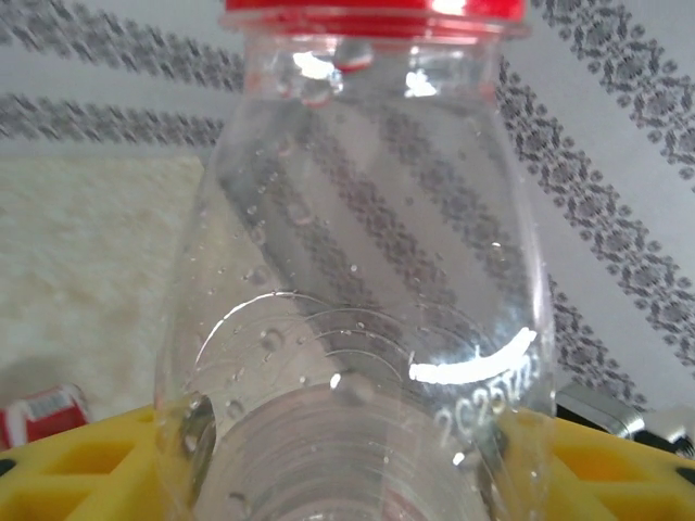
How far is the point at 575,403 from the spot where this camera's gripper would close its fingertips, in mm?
190

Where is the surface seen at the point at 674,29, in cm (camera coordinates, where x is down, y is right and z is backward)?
(-28.5, 40.8, -51.6)

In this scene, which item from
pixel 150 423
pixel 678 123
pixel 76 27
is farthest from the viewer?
pixel 678 123

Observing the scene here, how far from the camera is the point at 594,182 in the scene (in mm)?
588

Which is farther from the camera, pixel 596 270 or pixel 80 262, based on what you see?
pixel 596 270

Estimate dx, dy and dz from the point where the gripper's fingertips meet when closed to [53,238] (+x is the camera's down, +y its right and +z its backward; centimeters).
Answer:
(-6.7, -36.6, -44.5)

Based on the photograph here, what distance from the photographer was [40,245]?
20.56 inches

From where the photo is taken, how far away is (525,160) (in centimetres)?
62.4

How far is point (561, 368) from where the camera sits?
0.66m

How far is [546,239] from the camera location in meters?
0.63

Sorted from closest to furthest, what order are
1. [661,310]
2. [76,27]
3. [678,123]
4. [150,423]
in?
1. [150,423]
2. [76,27]
3. [678,123]
4. [661,310]

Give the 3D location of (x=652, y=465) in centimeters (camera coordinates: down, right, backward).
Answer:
(3.1, 4.8, -6.5)

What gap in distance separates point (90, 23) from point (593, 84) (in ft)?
2.05

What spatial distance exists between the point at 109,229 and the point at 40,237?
0.296 feet

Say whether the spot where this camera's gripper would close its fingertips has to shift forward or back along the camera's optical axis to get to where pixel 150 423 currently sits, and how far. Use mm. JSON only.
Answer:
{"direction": "back", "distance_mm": 17}

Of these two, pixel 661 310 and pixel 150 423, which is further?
pixel 661 310

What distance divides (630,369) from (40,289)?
2.589 feet

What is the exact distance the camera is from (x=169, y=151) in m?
0.76

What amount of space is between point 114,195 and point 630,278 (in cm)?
76.0

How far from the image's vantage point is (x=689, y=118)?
1.722ft

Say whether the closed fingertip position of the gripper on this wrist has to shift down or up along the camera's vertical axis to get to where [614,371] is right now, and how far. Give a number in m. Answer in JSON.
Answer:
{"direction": "down", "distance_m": 0.125}

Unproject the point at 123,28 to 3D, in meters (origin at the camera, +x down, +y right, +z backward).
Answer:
(-0.281, -0.260, -0.505)

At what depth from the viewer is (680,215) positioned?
54.9 centimetres

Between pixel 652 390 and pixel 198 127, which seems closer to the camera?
pixel 652 390

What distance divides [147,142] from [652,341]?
82.7 cm

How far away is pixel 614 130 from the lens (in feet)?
1.85

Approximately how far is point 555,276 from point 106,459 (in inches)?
26.38
